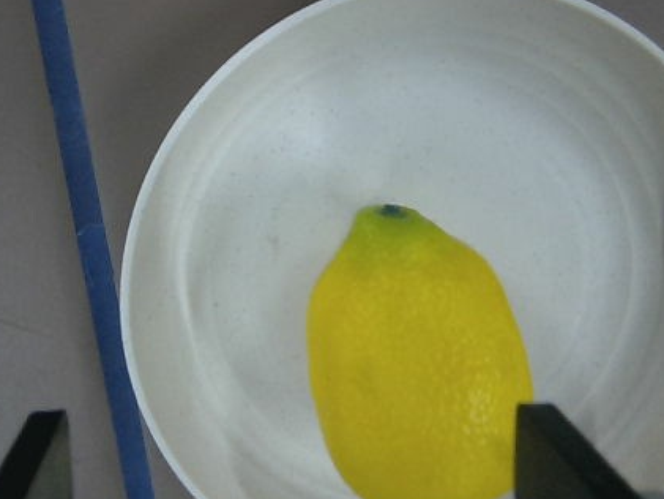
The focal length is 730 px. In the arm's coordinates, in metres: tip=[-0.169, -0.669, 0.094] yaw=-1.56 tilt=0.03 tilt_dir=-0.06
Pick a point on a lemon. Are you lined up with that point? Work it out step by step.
Lemon: at (417, 360)
Spot straight below the gripper: (270, 317)
Error right in the picture ~ 0.035 m
Error up in the picture ~ 0.005 m, after correcting for the viewing angle (in raw pixels, the point is below the landing spot)
Picture right, in the arm's axes = (cos(yaw), sin(yaw)) = (cos(-1.56), sin(-1.56)) = (0.011, -1.000)
Picture up, in the arm's axes = (-sin(yaw), cos(yaw)) = (1.000, 0.011)
Move = error right * picture right + error up * picture up = 0.035 * (0.011, -1.000) + 0.005 * (1.000, 0.011) = (0.005, -0.035) m
New position = tip + move = (-0.169, -0.669) + (0.005, -0.035) = (-0.164, -0.704) m
Distance to move = sqrt(0.005**2 + (-0.035)**2) = 0.035 m
Lined up (within 0.02 m)? 0.035 >= 0.02, so no
